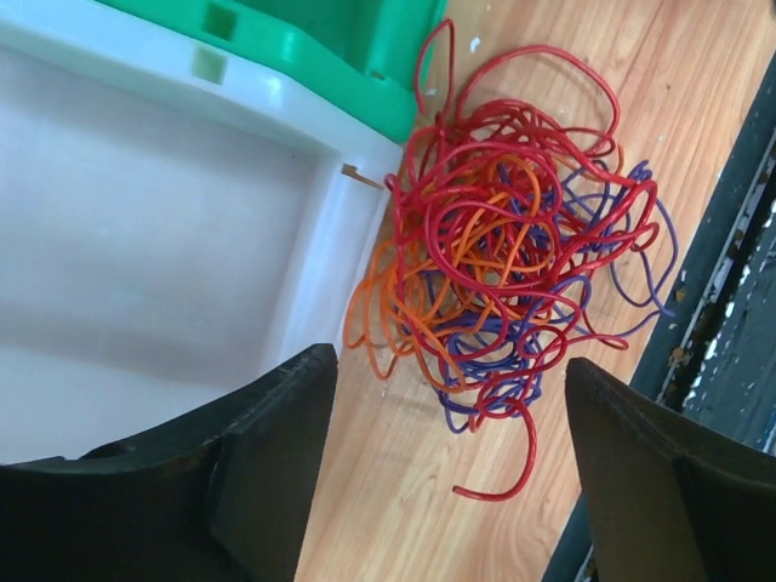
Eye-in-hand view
<question>Determine whether the white bin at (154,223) is within 200 millimetres of the end-effector fingertips.</question>
<answer>yes</answer>
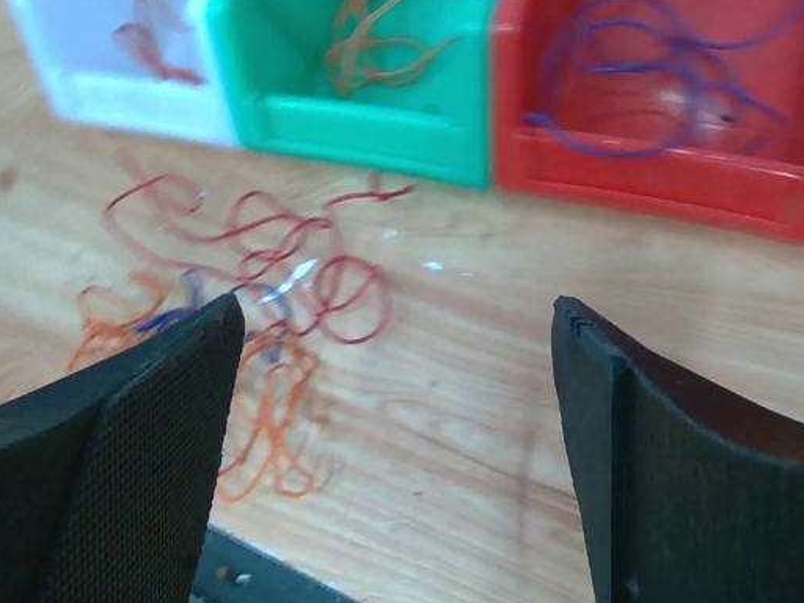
<question>Determine whether the red bin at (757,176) is within 320 millimetres of the end-effector fingertips.</question>
<answer>yes</answer>
